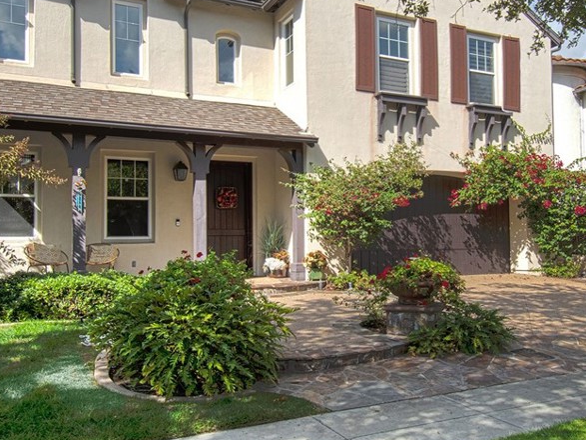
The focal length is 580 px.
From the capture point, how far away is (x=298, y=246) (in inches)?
497

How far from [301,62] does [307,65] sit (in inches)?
7.8

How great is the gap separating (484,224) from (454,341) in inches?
366

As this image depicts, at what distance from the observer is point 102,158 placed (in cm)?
1250

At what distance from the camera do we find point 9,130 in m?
10.9

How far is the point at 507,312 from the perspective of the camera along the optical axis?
9609 millimetres

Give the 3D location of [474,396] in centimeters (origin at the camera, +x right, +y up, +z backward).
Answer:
(169, -163, -536)

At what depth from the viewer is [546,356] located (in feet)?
22.0

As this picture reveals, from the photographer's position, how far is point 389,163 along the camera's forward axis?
12728 millimetres

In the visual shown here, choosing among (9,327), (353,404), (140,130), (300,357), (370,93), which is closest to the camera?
(353,404)

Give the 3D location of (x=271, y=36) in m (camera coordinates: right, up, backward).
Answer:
(-0.52, 4.46, -13.99)

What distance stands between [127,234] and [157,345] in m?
7.72

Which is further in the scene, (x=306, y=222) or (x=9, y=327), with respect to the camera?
(x=306, y=222)

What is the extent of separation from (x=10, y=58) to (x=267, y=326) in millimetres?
9342

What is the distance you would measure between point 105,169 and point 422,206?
7.56 m

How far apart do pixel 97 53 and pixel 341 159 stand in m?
5.73

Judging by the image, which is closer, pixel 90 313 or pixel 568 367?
pixel 568 367

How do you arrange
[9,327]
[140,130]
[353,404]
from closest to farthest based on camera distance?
[353,404]
[9,327]
[140,130]

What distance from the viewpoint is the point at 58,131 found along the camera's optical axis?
10769mm

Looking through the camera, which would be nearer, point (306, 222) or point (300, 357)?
point (300, 357)

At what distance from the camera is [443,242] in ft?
48.5

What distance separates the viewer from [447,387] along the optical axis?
18.6 ft

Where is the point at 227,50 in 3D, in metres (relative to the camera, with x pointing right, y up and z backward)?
(-1.55, 4.03, -13.74)
